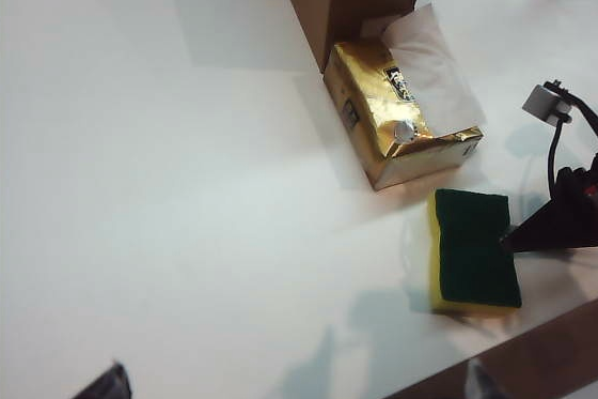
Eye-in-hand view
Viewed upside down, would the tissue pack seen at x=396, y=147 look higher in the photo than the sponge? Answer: no
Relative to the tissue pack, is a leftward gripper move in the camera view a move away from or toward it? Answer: away from
